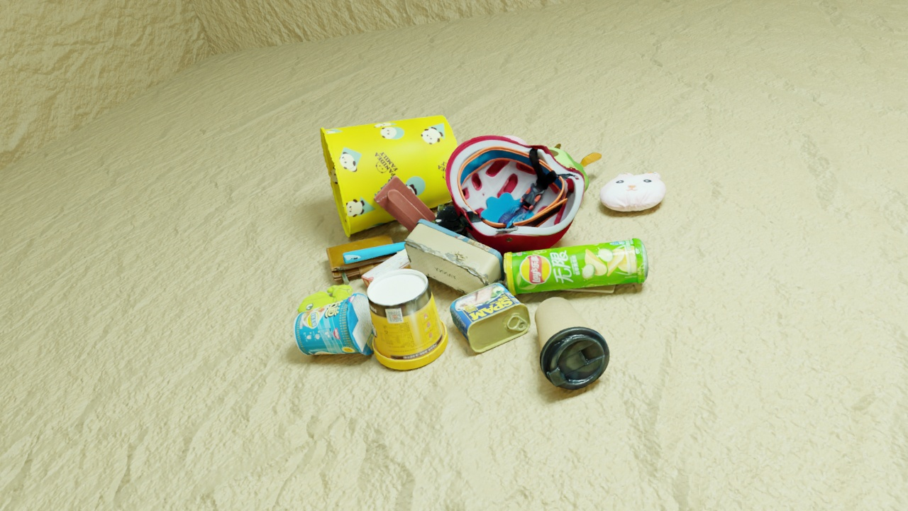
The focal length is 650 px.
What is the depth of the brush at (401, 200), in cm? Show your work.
Edges: (388, 180), (432, 221)
Actual size parallel to the image plane ≈ 11.6 cm
Size in the image = √((432 - 388)² + (221 - 180)²) = 60 px
Distance = focal length · actual size / size in the image = 650 · 11.6 / 60 = 125.7 cm
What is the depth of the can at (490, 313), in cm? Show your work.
Edges: (460, 332), (524, 304)
Actual size parallel to the image plane ≈ 10.8 cm
Size in the image = √((524 - 460)² + (332 - 304)²) = 70 px
Distance = focal length · actual size / size in the image = 650 · 10.8 / 70 = 100.3 cm
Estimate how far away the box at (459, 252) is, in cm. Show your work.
Edges: (407, 236), (500, 279)
Actual size parallel to the image plane ≈ 17.2 cm
Size in the image = √((500 - 407)² + (279 - 236)²) = 102 px
Distance = focal length · actual size / size in the image = 650 · 17.2 / 102 = 109.6 cm
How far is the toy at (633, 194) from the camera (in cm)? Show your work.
Edges: (599, 194), (666, 191)
Actual size parallel to the image plane ≈ 12.8 cm
Size in the image = √((666 - 599)² + (194 - 191)²) = 67 px
Distance = focal length · actual size / size in the image = 650 · 12.8 / 67 = 124.2 cm
